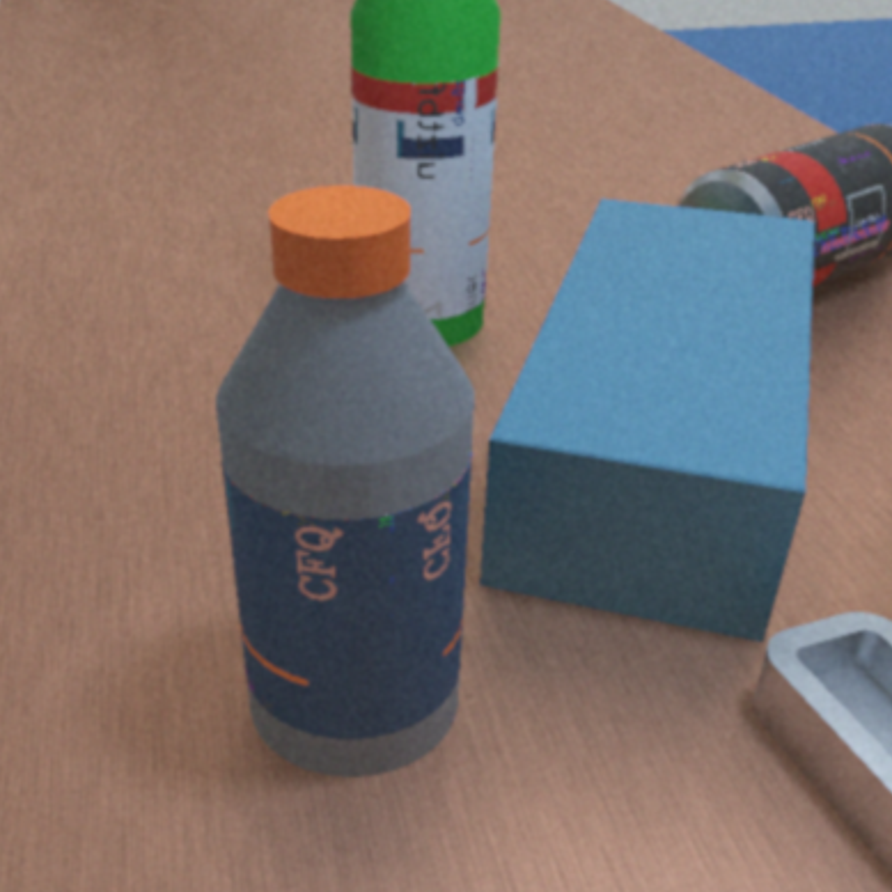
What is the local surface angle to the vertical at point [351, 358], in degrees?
31
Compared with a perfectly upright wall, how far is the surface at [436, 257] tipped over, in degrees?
0
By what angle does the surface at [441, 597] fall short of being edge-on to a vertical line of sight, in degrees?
0
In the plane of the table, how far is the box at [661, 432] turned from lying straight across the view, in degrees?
75
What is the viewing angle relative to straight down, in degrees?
58
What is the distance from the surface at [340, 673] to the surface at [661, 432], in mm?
126
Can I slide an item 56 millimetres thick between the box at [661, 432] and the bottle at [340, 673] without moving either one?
No.
